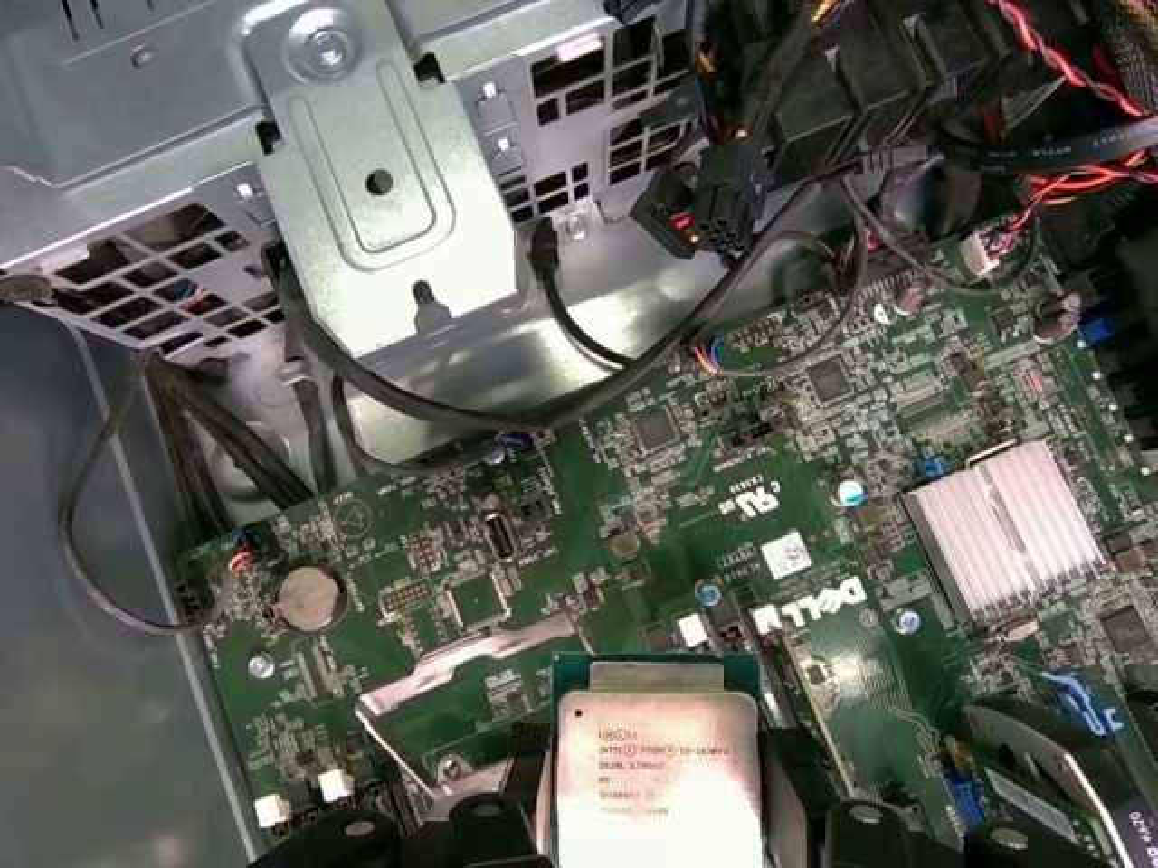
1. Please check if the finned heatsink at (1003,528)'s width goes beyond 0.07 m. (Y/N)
N.
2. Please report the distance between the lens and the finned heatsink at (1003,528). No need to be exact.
Around 21 cm.
